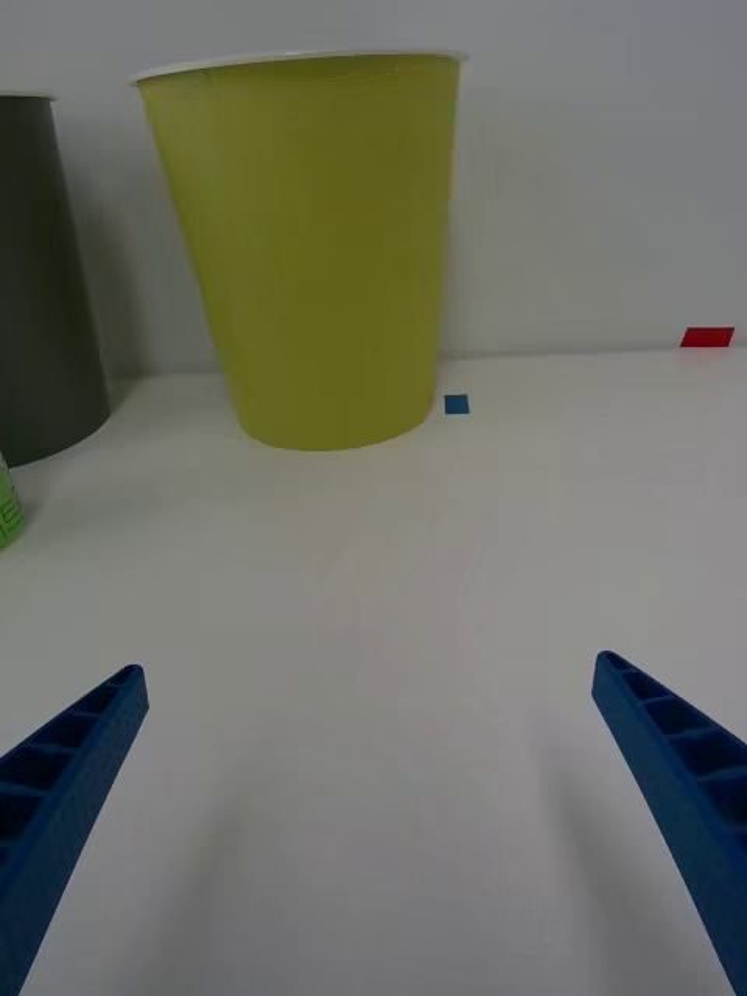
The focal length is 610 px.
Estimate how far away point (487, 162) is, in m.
0.489
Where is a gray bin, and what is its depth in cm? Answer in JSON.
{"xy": [44, 282], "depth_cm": 41.3}
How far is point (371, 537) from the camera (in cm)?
34.2
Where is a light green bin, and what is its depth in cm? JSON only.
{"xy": [312, 251], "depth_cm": 35.8}
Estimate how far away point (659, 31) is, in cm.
44.0
